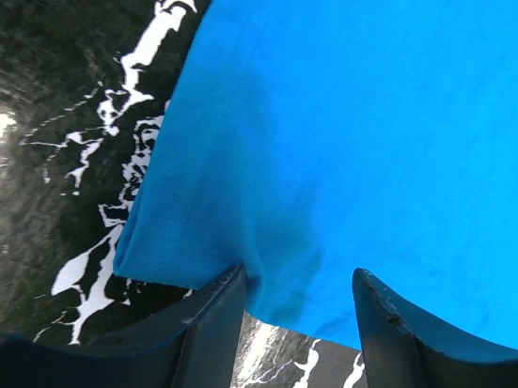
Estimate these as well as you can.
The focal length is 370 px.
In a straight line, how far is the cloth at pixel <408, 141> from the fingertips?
9.3 cm
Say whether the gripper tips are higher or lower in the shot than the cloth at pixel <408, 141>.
lower
